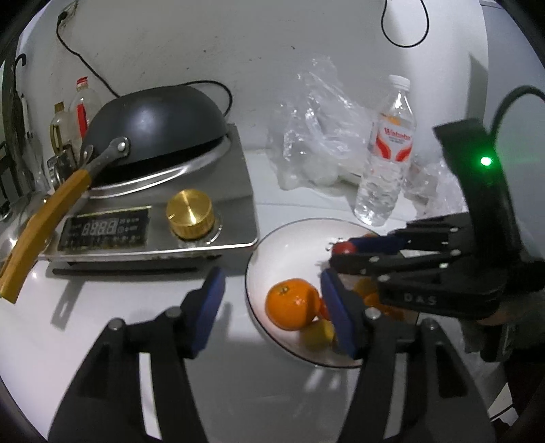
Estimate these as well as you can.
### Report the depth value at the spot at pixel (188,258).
0.201 meters

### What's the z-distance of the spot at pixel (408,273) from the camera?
0.103 meters

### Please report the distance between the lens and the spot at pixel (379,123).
0.223 meters

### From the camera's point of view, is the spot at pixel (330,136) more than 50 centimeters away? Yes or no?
no

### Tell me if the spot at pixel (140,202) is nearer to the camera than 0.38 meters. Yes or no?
yes

